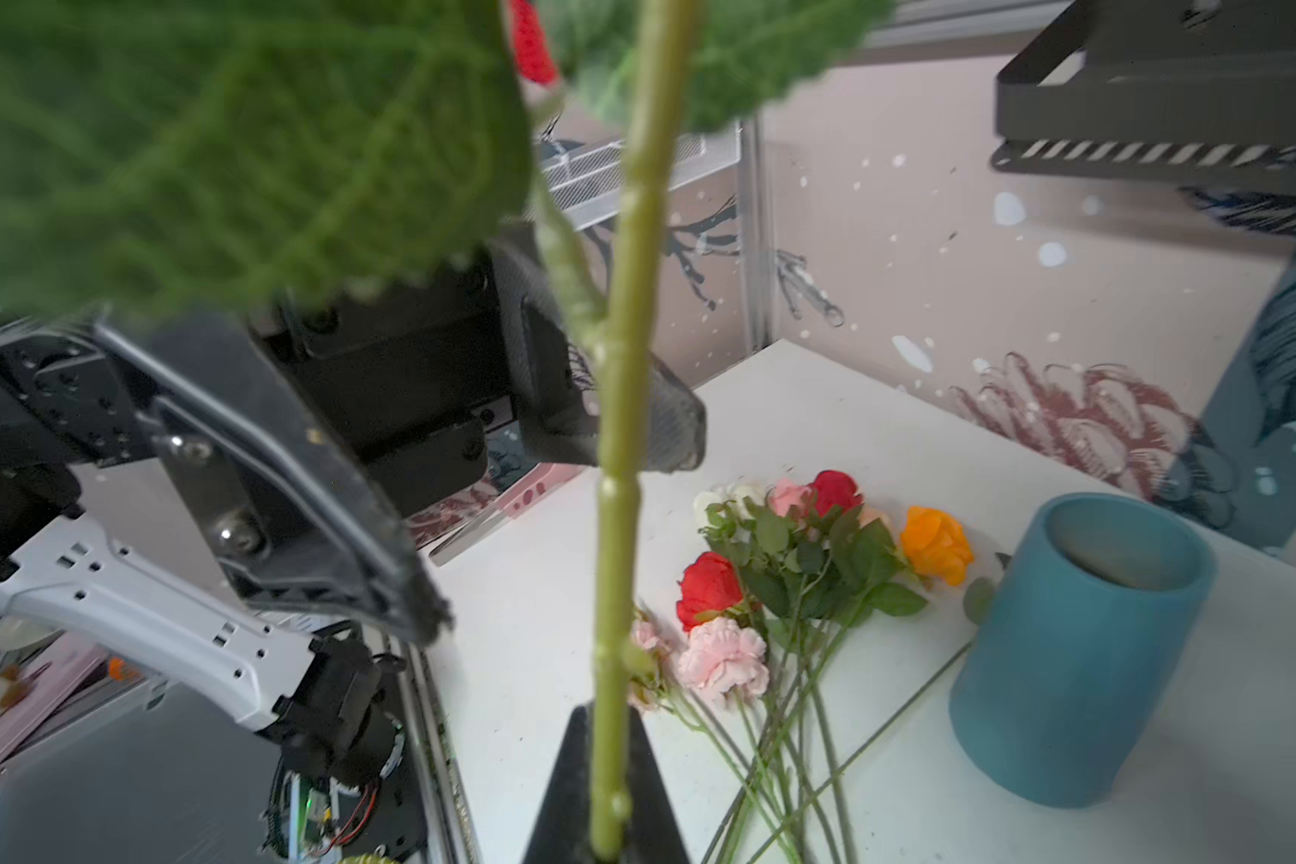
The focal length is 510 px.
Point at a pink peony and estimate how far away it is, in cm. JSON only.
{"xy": [720, 663], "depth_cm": 44.0}
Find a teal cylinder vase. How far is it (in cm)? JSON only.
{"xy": [1055, 735], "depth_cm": 31.3}
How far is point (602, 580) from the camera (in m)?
0.062
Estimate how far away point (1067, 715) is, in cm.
29.9
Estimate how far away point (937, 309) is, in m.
0.642
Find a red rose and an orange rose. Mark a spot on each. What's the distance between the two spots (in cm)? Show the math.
Red rose: at (710, 582), depth ≈ 51.0 cm
Orange rose: at (935, 545), depth ≈ 48.6 cm
Difference across the image ≈ 21.5 cm
Depth difference = 51.0 - 48.6 = 2.4 cm
Total distance = sqrt(difference across the image^2 + depth difference^2) = sqrt(21.5^2 + 2.4^2) = 21.6 cm
